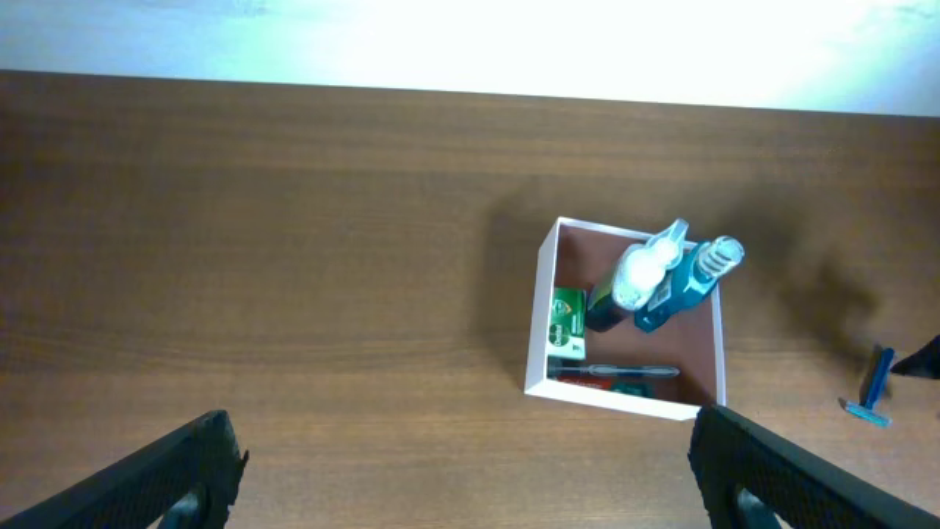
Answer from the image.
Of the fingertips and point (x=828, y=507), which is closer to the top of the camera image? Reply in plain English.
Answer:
The fingertips are nearer the top of the camera image than point (x=828, y=507).
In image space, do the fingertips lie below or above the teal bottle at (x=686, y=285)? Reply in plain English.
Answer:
In the photo, the fingertips are below the teal bottle at (x=686, y=285).
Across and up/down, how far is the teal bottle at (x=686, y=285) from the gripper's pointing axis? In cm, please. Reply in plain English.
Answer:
To line the gripper up with the teal bottle at (x=686, y=285) in its own frame, it should move 21.9 cm to the right and 16.1 cm down.
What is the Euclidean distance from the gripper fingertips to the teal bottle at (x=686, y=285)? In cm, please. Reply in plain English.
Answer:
The separation between the fingertips and the teal bottle at (x=686, y=285) measures 45.0 cm.
